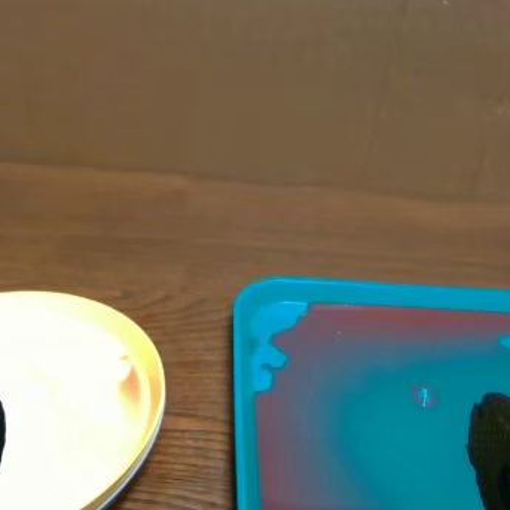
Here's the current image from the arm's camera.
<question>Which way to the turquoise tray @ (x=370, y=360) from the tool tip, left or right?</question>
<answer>right</answer>
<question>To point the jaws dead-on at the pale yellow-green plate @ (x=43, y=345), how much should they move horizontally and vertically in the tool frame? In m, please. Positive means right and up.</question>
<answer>-0.130, -0.129</answer>
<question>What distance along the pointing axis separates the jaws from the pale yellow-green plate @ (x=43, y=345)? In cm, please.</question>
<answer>18.7</answer>
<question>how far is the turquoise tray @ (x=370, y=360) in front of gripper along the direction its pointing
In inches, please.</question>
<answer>8.1</answer>
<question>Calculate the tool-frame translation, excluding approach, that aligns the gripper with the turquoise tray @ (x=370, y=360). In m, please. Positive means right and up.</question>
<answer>0.095, -0.156</answer>
